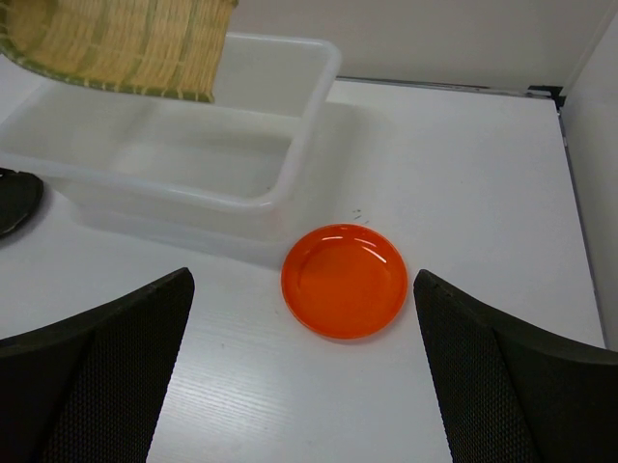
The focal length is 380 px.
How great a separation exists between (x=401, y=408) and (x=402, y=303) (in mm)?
111

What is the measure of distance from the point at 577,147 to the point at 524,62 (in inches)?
6.73

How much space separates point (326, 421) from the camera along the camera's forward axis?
15.10 inches

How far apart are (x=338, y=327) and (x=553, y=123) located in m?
0.480

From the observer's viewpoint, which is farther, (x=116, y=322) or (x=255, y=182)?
(x=255, y=182)

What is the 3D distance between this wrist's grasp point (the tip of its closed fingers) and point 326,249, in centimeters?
33.8

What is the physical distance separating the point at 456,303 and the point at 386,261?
36.7 cm

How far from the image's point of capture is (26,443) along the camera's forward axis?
68mm

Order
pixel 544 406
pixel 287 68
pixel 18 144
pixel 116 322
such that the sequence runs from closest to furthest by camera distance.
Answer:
pixel 544 406 → pixel 116 322 → pixel 18 144 → pixel 287 68

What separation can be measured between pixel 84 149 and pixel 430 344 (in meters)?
0.615

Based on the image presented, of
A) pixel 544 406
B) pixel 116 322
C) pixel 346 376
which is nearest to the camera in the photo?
pixel 544 406

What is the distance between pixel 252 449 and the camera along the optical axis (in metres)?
0.374

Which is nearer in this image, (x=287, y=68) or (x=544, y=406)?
(x=544, y=406)

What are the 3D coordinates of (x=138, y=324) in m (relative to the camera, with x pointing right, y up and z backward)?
(-0.050, -0.026, -0.104)

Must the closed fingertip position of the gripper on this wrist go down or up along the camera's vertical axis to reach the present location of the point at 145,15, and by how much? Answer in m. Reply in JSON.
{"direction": "up", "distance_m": 0.231}

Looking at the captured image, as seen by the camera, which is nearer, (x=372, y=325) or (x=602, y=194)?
(x=372, y=325)

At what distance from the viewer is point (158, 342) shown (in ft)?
0.384

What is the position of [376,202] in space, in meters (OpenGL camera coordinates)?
(0.082, 0.038, -0.530)

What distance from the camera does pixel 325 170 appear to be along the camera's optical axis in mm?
568

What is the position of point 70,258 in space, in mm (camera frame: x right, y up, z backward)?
(-333, -39, -506)

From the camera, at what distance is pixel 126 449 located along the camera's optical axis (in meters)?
0.098

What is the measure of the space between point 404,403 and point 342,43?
582mm

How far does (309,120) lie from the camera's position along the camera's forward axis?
0.444m

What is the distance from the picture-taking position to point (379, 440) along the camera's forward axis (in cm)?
37.1

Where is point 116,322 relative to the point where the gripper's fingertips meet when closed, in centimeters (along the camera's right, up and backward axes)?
(-4.4, -0.4, 5.6)

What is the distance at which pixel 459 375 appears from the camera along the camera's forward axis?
10.1 cm

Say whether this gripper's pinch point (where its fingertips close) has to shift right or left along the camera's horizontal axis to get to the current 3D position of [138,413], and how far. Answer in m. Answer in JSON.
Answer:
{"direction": "left", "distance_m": 0.044}
